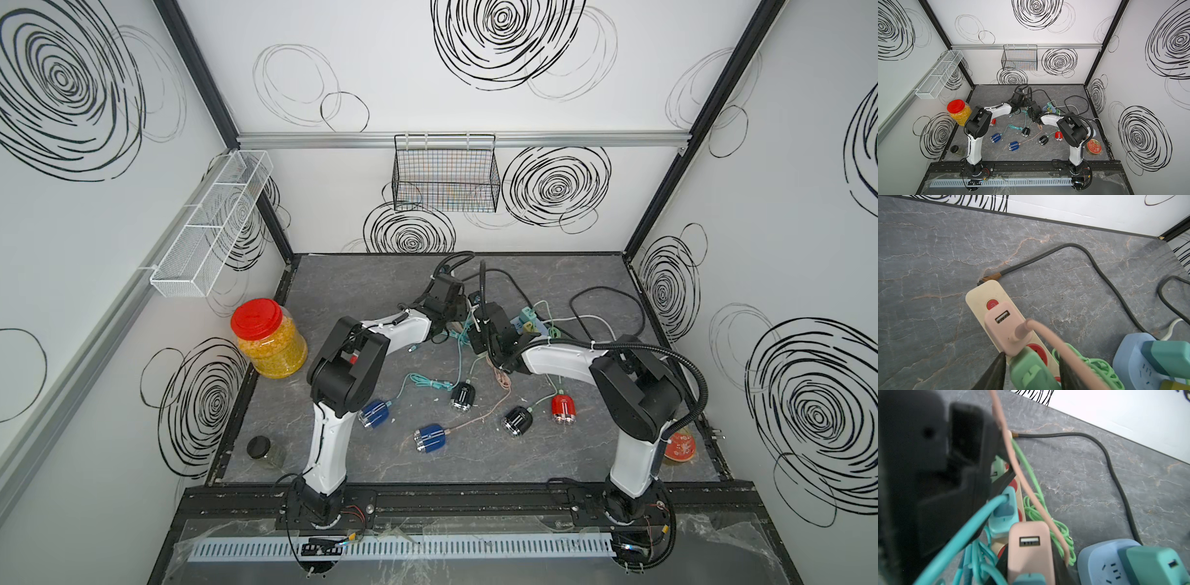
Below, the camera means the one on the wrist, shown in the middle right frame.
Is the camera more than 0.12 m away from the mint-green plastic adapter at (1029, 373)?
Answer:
Nope.
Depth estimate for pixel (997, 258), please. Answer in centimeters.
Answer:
~19.8 cm.
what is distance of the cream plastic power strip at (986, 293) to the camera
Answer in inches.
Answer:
~5.3 in.
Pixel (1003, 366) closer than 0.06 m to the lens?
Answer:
Nope.
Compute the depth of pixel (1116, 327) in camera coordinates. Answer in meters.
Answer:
~0.213 m.
